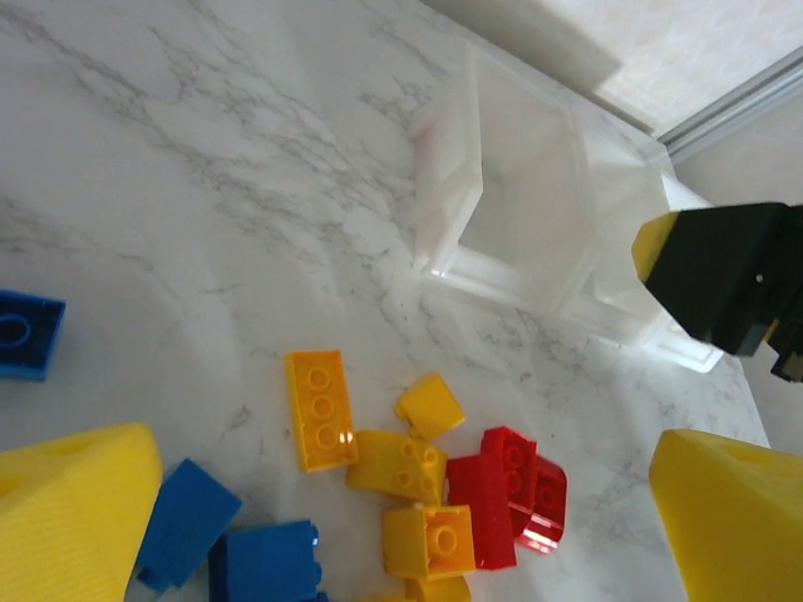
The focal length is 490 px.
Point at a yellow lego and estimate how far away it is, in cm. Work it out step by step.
Location: (316, 375)
Opposite edges: (313, 351), (329, 466)
Size in the image = √((329 - 313)² + (466 - 351)²) = 116 px
True size ≈ 6.3 cm
Depth = focal length × true size / size in the image = 490 × 6.3 / 116 = 26.6 cm
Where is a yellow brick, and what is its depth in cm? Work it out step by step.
Location: (428, 544)
Opposite edges: (383, 545), (472, 540)
Size in the image = √((472 - 383)² + (545 - 540)²) = 89 px
True size ≈ 4.8 cm
Depth = focal length × true size / size in the image = 490 × 4.8 / 89 = 26.4 cm
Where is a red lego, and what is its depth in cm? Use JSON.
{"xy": [474, 477], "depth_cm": 29.4}
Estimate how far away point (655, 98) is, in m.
0.712
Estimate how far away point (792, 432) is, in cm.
61.4
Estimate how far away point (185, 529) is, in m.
0.195
